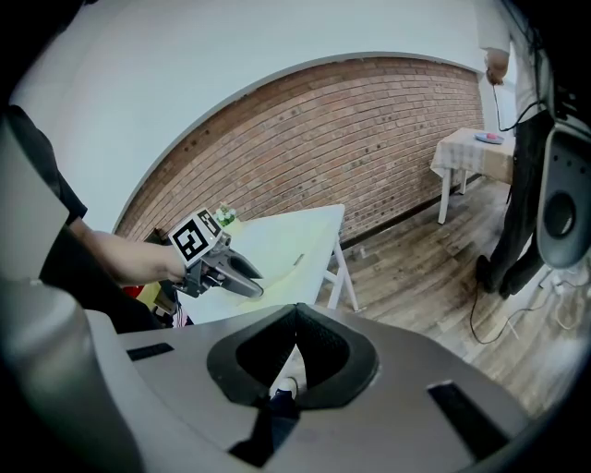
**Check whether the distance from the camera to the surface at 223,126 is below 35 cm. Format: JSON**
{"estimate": false}

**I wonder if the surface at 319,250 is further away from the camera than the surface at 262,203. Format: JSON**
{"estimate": false}

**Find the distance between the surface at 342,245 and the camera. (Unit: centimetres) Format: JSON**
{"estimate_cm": 131.2}

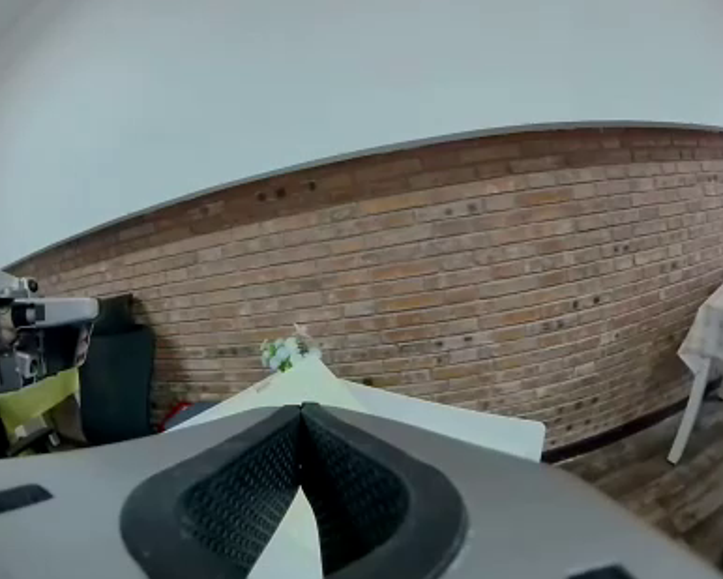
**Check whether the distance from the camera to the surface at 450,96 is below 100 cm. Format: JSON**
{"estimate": true}

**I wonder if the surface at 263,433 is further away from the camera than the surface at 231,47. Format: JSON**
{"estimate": false}

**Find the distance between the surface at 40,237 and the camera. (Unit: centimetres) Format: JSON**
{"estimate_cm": 86.0}

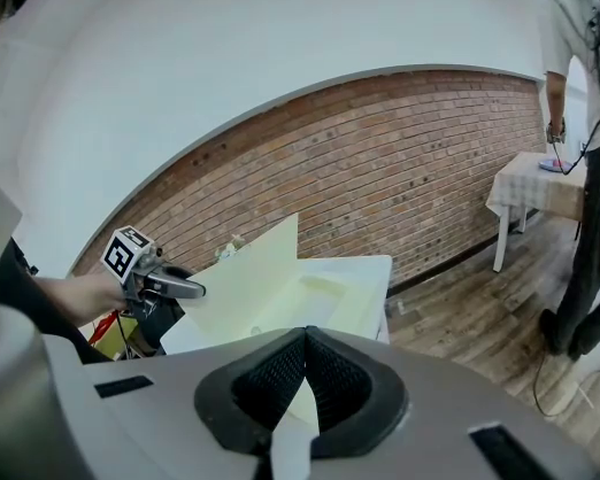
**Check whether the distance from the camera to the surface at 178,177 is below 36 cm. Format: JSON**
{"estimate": false}

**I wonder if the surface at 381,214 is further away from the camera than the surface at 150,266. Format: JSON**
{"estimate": true}

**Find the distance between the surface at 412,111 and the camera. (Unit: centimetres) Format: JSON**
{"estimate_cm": 76.0}

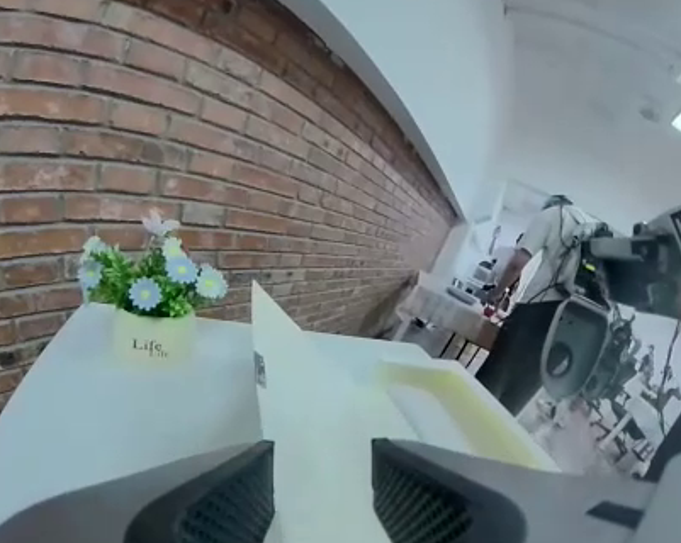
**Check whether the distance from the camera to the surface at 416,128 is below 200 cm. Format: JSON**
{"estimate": true}

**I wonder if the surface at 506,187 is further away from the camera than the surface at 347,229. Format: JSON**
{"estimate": true}

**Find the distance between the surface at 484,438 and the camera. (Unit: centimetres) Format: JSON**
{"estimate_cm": 36.9}

